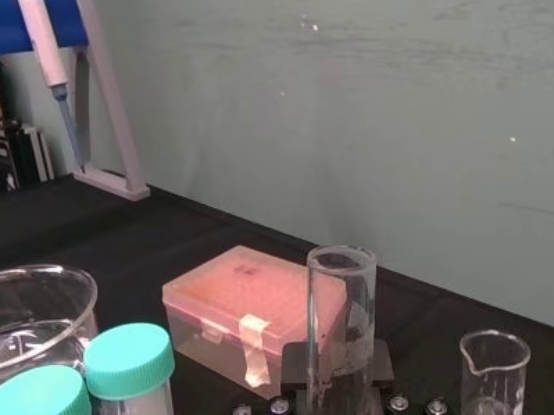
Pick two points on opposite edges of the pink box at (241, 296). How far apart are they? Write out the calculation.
Real span ≈ 9.2 cm
Opposite edges: (207, 366), (263, 254)
Apparent span = √((263 − 207)² + (366 − 254)²) = 125 px
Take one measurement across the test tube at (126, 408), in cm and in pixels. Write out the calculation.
Real span ≈ 2.8 cm
Opposite edges: (100, 410), (171, 405)
Apparent span = √((171 − 100)² + (410 − 405)²) = 71 px
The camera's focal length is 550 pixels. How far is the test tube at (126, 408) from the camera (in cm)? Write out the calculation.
Distance = focal length × real span / apparent span = 550 × 2.8 / 71 = 21.7 cm
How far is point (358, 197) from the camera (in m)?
0.896
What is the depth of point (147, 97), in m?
1.248
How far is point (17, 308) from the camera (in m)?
0.295
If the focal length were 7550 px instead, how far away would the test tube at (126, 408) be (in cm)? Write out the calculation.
Distance = focal length × real span / apparent span = 7550 × 2.8 / 71 = 297.7 cm
